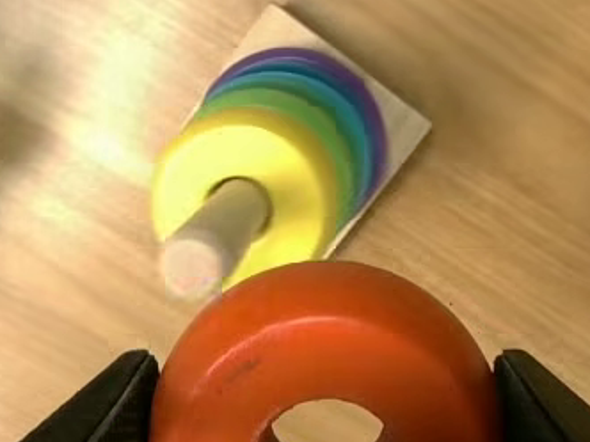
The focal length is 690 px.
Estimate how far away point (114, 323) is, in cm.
32.9
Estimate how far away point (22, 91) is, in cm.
31.6
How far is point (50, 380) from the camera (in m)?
0.34
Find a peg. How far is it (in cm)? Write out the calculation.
Location: (217, 240)
Edge pixels: (191, 214), (239, 262)
Size in pixels = √((239 − 191)² + (262 − 214)²) = 68 px
Real size ≈ 1.3 cm
Depth = focal length × real size / size in pixels = 690 × 1.3 / 68 = 13.2 cm
